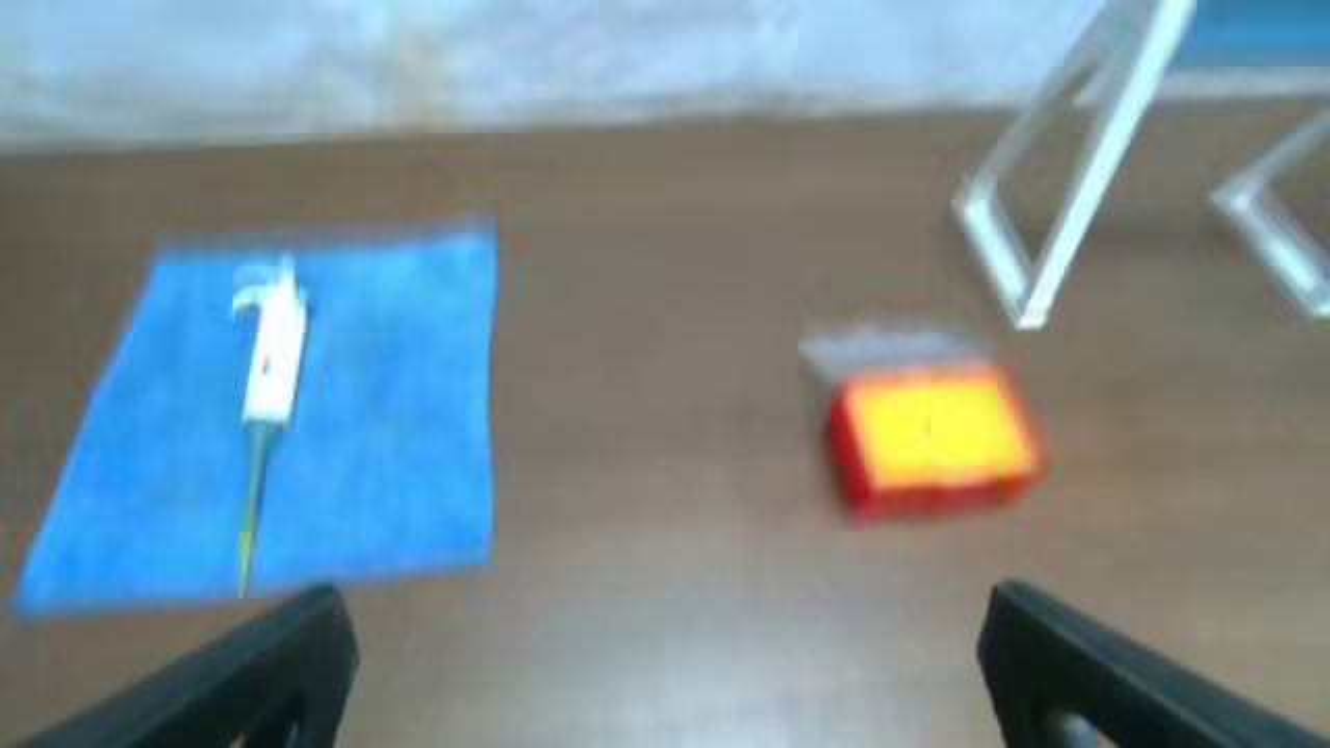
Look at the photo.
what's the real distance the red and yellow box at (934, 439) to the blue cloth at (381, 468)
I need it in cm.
38.4
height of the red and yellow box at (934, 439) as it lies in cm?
5.9
